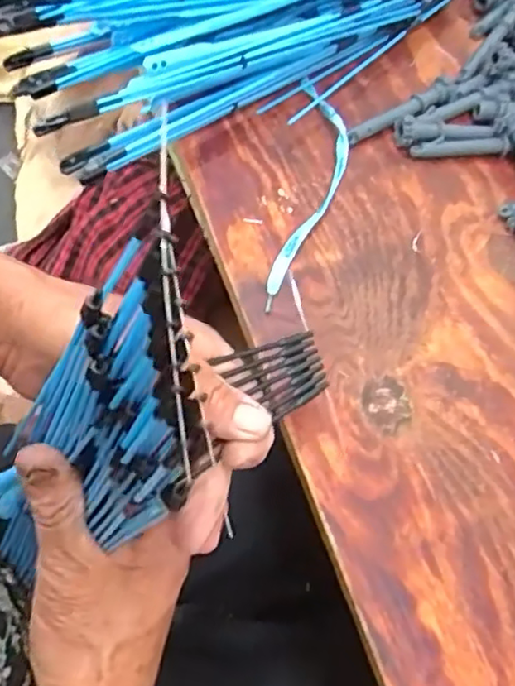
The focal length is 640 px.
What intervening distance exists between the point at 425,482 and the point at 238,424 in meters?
0.12

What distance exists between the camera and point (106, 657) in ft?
0.87

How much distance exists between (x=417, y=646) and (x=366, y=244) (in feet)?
0.74

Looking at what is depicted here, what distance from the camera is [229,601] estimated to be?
1.769 feet

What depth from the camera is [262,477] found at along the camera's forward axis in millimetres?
536

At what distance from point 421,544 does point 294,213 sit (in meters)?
0.21

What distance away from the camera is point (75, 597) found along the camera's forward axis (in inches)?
10.49

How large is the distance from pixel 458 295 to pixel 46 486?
0.26 metres

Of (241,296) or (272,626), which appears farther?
(272,626)

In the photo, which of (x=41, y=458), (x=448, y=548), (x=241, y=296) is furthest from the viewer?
(x=241, y=296)

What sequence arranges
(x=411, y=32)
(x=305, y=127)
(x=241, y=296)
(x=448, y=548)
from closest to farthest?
(x=448, y=548)
(x=241, y=296)
(x=305, y=127)
(x=411, y=32)

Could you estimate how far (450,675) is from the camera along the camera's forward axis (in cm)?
30.2

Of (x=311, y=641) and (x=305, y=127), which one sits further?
(x=311, y=641)

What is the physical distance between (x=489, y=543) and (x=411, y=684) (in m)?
0.08

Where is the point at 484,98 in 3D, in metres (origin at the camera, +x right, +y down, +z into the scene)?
(0.169, -0.183, 0.464)

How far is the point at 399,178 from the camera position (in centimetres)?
43.3

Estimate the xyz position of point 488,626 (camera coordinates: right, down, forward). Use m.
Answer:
(0.109, 0.133, 0.313)

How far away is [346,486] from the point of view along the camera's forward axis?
0.33 metres

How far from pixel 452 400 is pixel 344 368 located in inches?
2.51

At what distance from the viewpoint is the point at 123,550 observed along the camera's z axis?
283 millimetres

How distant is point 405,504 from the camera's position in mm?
333

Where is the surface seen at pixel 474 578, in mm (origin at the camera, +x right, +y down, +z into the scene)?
(106, 115, 321)
